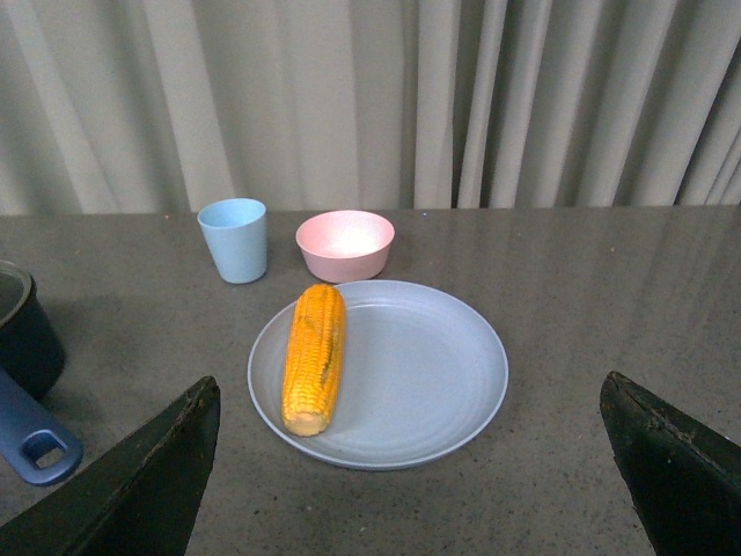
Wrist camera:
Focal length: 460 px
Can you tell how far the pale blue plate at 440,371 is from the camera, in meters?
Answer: 0.417 meters
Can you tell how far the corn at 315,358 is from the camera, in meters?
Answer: 0.373 meters
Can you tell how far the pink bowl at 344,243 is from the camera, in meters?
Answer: 0.603 meters
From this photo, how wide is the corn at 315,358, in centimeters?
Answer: 4.6 centimeters
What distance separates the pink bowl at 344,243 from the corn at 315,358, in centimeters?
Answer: 25.6 centimeters
